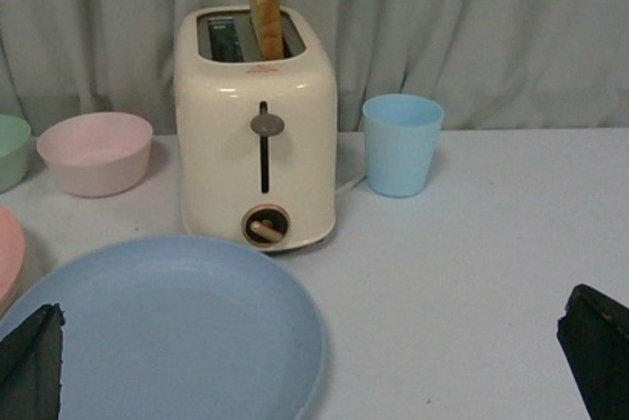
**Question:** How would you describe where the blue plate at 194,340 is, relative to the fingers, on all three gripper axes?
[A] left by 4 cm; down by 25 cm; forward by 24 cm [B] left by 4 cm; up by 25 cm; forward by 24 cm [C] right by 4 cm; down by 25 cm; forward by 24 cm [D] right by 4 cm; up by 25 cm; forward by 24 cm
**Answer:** A

